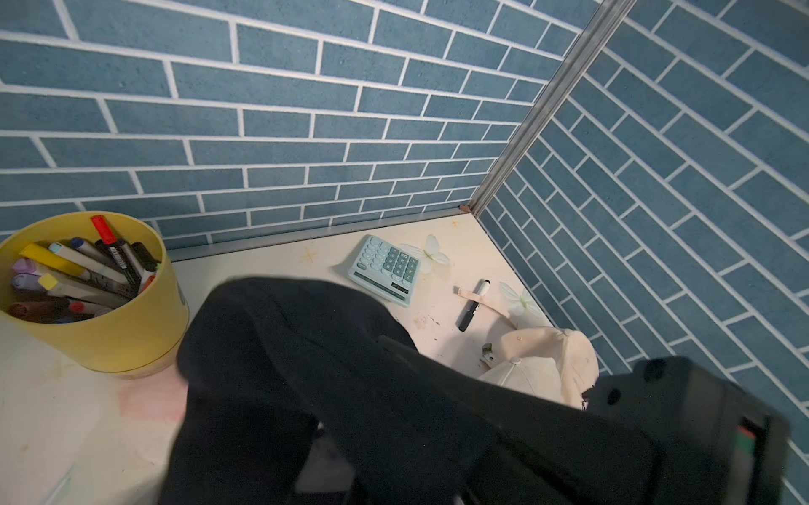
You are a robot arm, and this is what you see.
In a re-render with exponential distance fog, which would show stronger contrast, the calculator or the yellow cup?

The yellow cup

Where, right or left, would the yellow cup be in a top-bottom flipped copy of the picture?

Left

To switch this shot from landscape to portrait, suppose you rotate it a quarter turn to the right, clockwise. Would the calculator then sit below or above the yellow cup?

Below

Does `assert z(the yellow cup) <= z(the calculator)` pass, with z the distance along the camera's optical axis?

Yes

